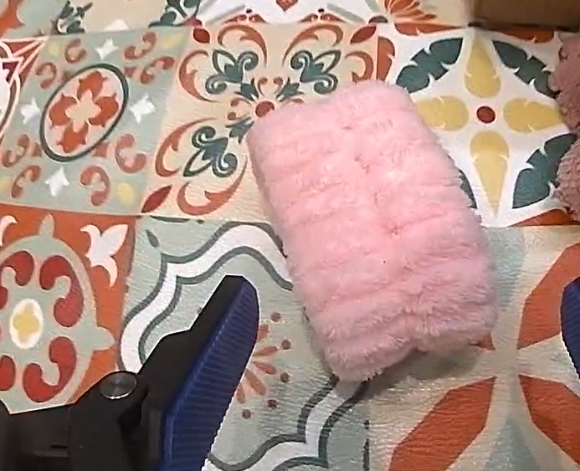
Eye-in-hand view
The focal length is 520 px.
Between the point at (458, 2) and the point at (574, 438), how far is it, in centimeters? about 19.7 centimeters
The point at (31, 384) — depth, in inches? about 7.2 inches
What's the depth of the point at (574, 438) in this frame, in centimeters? about 14.4 centimeters
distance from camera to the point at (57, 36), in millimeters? about 251 millimeters
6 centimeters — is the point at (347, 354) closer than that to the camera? no
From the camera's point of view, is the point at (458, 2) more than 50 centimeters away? no
